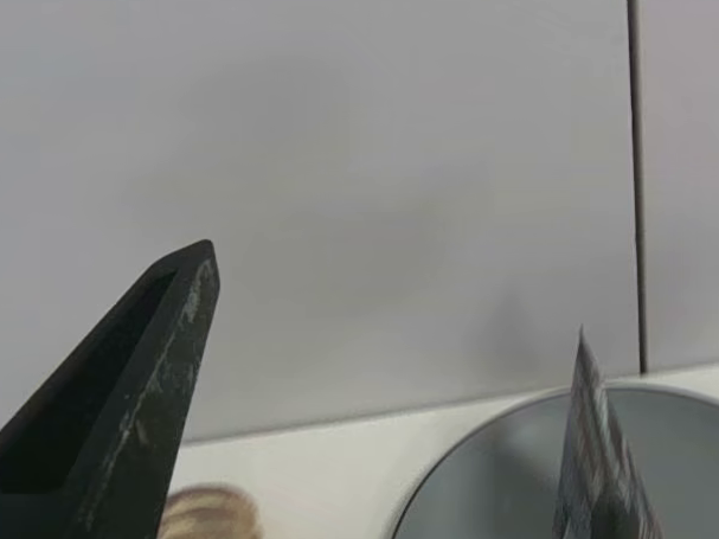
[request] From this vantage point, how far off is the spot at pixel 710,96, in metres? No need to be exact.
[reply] 0.32 metres
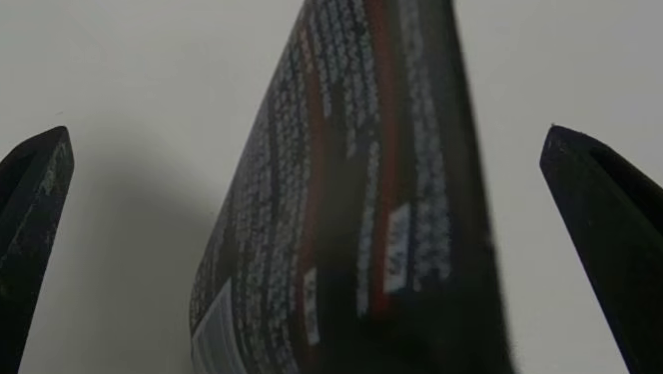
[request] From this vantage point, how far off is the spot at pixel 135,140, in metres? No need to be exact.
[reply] 0.20 metres
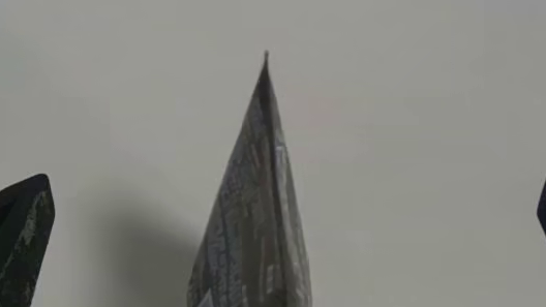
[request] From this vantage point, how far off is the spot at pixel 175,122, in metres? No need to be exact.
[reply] 0.33 metres
